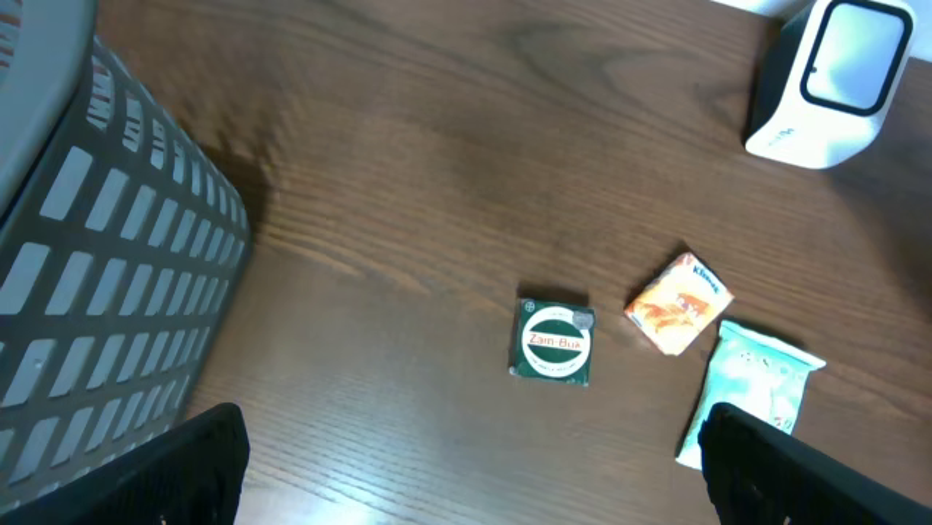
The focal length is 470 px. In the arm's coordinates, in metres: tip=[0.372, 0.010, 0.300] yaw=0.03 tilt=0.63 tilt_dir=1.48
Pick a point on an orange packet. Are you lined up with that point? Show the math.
Orange packet: pixel (685, 299)
Going straight down, the gripper lands at: (435, 364)
Offset right in the picture ≈ 0.207 m
Offset up in the picture ≈ 0.055 m
Picture right, in the arm's axes = (cos(yaw), sin(yaw)) = (cos(0.03), sin(0.03)) = (1.000, 0.030)
Picture up, in the arm's axes = (-sin(yaw), cos(yaw)) = (-0.030, 1.000)
Move = offset right × picture right + offset up × picture up = 0.207 × (1.000, 0.030) + 0.055 × (-0.030, 1.000) = (0.205, 0.061) m
Goal = tip + move = (0.372, 0.010) + (0.205, 0.061) = (0.577, 0.071) m
Length of the move = √(0.205² + 0.061²) = 0.214 m
Lined up (within 0.02 m)? 0.214 ≥ 0.02, so no
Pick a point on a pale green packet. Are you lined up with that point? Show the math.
Pale green packet: pixel (759, 366)
Going straight down, the gripper lands at: (435, 364)
Offset right in the picture ≈ 0.268 m
Offset up in the picture ≈ 0.000 m
Picture right, in the arm's axes = (cos(yaw), sin(yaw)) = (cos(0.03), sin(0.03)) = (1.000, 0.030)
Picture up, in the arm's axes = (-sin(yaw), cos(yaw)) = (-0.030, 1.000)
Move = offset right × picture right + offset up × picture up = 0.268 × (1.000, 0.030) + 0.000 × (-0.030, 1.000) = (0.268, 0.008) m
Goal = tip + move = (0.372, 0.010) + (0.268, 0.008) = (0.640, 0.018) m
Length of the move = √(0.268² + 0.008²) = 0.268 m
Lined up (within 0.02 m)? 0.268 ≥ 0.02, so no
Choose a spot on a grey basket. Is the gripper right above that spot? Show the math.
Grey basket: pixel (124, 228)
Going straight down, the gripper lands at: (435, 364)
Offset right in the picture ≈ -0.141 m
Offset up in the picture ≈ 0.067 m
Picture right, in the arm's axes = (cos(yaw), sin(yaw)) = (cos(0.03), sin(0.03)) = (1.000, 0.030)
Picture up, in the arm's axes = (-sin(yaw), cos(yaw)) = (-0.030, 1.000)
Move = offset right × picture right + offset up × picture up = -0.141 × (1.000, 0.030) + 0.067 × (-0.030, 1.000) = (-0.143, 0.063) m
Goal = tip + move = (0.372, 0.010) + (-0.143, 0.063) = (0.229, 0.073) m
Length of the move = √((-0.143)² + 0.063²) = 0.156 m
Lined up (within 0.02 m)? 0.156 ≥ 0.02, so no
